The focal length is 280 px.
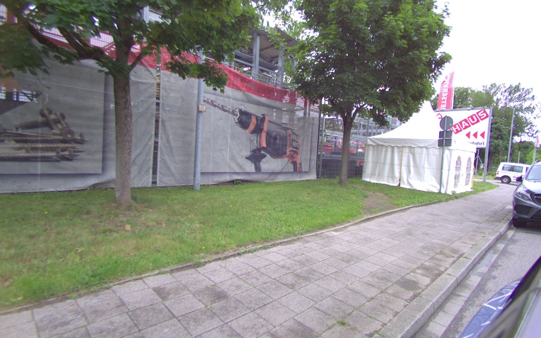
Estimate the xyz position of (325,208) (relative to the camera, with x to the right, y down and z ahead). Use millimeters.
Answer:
(1391, 953, 7169)

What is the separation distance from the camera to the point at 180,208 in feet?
19.2

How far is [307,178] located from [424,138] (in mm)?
5628

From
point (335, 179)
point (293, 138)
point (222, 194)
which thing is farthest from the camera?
point (335, 179)

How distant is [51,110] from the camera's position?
253 inches

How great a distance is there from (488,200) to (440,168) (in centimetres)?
207

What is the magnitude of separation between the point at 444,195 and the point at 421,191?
2.70 feet

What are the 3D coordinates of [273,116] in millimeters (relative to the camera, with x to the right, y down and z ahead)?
(138, -2076, 11538)

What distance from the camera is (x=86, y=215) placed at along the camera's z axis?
4803mm

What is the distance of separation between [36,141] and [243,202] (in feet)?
16.0

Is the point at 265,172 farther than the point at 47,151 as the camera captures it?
Yes

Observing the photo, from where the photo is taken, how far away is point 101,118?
7159mm

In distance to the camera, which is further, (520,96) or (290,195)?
(520,96)

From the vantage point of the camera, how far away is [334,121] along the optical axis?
15567 millimetres

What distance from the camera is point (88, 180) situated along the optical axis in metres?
7.05

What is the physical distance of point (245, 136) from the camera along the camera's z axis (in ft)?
34.5

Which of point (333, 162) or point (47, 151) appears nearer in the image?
point (47, 151)

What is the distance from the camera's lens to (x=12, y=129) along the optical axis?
599 centimetres

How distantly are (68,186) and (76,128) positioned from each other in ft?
4.51

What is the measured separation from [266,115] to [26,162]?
749 cm

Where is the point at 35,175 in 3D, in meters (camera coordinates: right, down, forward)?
(-5.36, 0.15, 6.34)

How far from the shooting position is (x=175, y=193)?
750cm

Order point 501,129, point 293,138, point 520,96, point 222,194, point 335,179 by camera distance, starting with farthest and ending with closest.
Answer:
point 520,96 > point 501,129 > point 335,179 > point 293,138 > point 222,194
